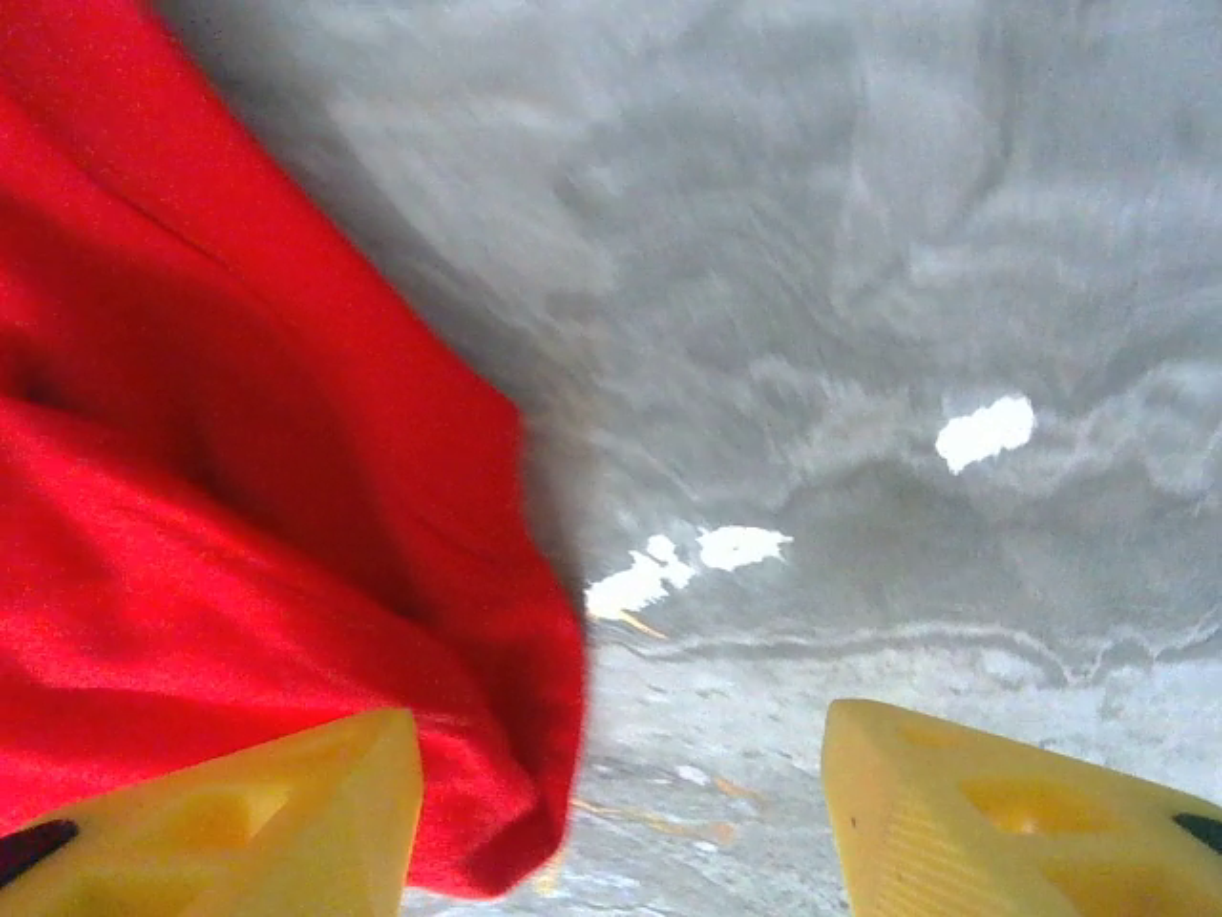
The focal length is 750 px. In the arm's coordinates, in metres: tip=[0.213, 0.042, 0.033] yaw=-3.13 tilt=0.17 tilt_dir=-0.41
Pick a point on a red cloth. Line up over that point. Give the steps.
Red cloth: at (264, 539)
Going straight down, the gripper lands at: (647, 620)
Offset right in the picture ≈ -0.054 m
Offset up in the picture ≈ 0.018 m
Picture right, in the arm's axes = (cos(yaw), sin(yaw)) = (cos(-3.13), sin(-3.13)) = (-1.000, -0.012)
Picture up, in the arm's axes = (-sin(yaw), cos(yaw)) = (0.012, -1.000)
Move = offset right × picture right + offset up × picture up = -0.054 × (-1.000, -0.012) + 0.018 × (0.012, -1.000) = (0.054, -0.017) m
Goal = tip + move = (0.213, 0.042) + (0.054, -0.017) = (0.267, 0.025) m
Distance to move = √(0.054² + (-0.017)²) = 0.057 m
Lined up to begin with (within 0.02 m)? 0.057 ≥ 0.02, so no
